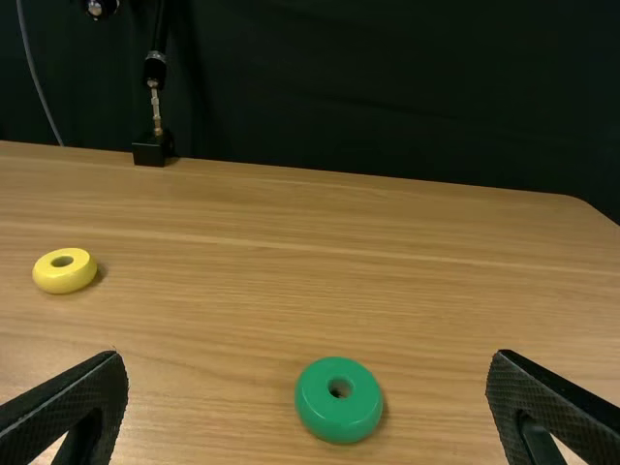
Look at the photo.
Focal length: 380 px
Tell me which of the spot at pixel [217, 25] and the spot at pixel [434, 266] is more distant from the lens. The spot at pixel [217, 25] is further away.
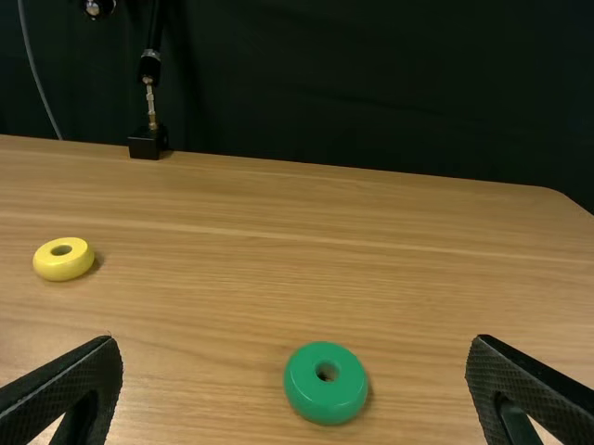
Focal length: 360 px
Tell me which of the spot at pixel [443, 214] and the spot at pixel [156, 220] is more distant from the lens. The spot at pixel [443, 214] is further away.
